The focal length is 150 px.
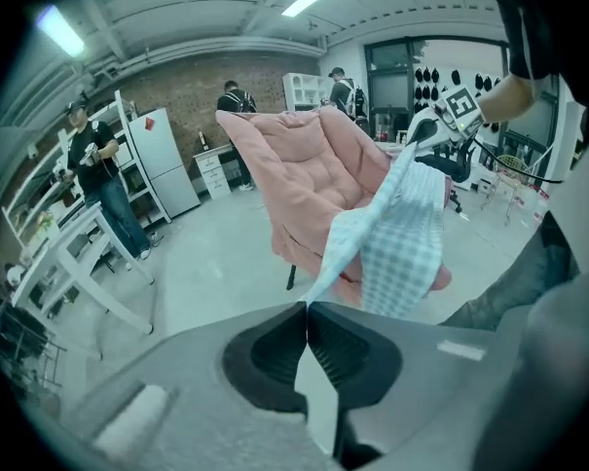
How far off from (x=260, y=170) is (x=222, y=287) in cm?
86.1

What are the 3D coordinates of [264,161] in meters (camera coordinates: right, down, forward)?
(-0.073, -0.177, 0.324)

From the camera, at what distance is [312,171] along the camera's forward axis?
0.57 m

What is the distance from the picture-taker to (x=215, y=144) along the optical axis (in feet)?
7.13

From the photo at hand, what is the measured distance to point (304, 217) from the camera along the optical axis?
0.30 m

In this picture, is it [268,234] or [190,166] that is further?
[190,166]

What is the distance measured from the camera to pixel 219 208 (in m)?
1.85

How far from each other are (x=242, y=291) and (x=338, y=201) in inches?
29.77

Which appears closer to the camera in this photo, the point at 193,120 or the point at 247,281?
the point at 247,281

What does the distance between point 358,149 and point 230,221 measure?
4.624 ft

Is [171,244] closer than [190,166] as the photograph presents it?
Yes

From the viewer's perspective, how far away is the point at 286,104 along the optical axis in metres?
2.42

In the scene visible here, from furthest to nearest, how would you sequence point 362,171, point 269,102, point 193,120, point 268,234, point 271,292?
1. point 269,102
2. point 193,120
3. point 268,234
4. point 271,292
5. point 362,171

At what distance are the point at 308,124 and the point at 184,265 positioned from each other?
4.554 ft

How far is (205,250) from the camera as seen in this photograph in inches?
48.38

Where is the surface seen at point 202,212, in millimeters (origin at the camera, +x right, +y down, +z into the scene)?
(-1281, -309, 1875)

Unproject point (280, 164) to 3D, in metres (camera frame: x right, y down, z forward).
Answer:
(-0.036, -0.176, 0.345)

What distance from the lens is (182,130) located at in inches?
69.10

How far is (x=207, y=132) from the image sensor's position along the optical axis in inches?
79.01

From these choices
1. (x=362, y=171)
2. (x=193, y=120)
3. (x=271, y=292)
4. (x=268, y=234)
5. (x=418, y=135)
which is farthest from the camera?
(x=193, y=120)

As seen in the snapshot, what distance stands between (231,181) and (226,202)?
832mm

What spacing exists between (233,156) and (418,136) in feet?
9.13

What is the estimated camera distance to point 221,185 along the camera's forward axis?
2.16 metres
